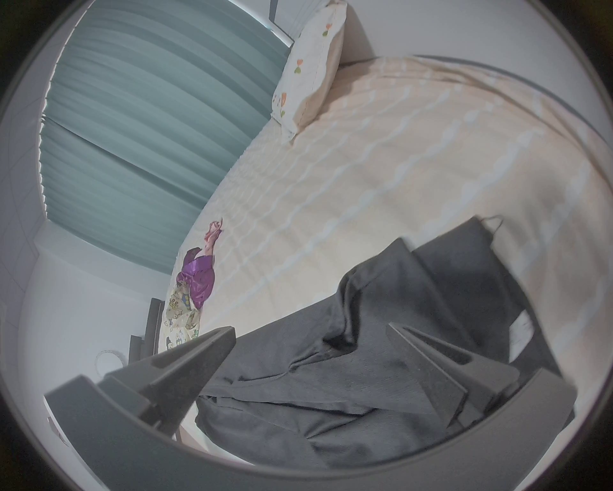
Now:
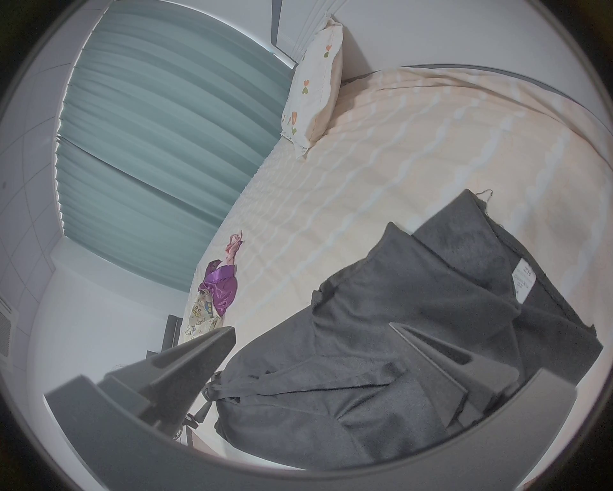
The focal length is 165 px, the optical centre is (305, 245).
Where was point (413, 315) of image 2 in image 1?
[391, 351]
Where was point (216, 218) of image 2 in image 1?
[199, 199]
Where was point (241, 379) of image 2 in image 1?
[216, 380]
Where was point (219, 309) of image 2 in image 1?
[197, 302]
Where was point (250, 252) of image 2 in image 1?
[228, 244]
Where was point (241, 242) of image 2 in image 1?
[221, 231]
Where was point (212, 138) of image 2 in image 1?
[198, 115]
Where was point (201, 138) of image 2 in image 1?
[186, 115]
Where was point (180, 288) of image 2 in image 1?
[163, 270]
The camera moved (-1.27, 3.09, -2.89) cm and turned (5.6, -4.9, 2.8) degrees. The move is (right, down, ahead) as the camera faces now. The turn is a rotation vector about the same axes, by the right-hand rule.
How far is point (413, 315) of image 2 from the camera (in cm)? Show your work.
Match in image 1: (391, 351)
Lens distortion: too large to triangulate
Estimated depth ≈ 12.7 cm
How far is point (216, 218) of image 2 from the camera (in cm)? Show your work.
Match in image 1: (199, 199)
Lens distortion: too large to triangulate
Estimated depth ≈ 164.0 cm
